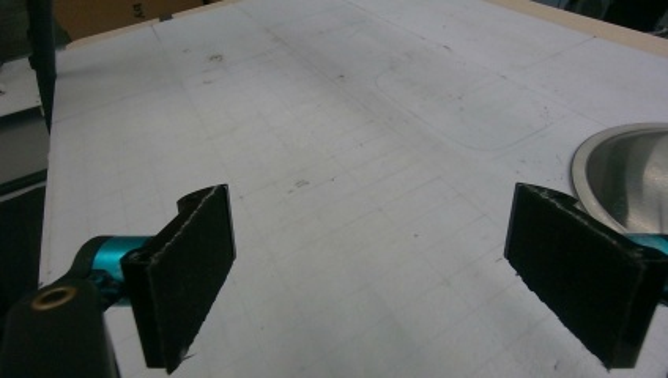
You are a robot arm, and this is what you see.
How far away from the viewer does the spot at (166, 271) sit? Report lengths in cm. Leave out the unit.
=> 6.7
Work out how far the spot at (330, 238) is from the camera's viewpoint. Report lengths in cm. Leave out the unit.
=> 20.0
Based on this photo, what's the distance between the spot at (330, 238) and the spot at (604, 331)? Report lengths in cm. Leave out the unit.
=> 14.3
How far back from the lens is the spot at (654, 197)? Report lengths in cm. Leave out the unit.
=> 19.4
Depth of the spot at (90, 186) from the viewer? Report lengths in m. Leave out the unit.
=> 0.251
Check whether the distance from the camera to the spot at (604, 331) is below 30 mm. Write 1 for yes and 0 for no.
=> 0
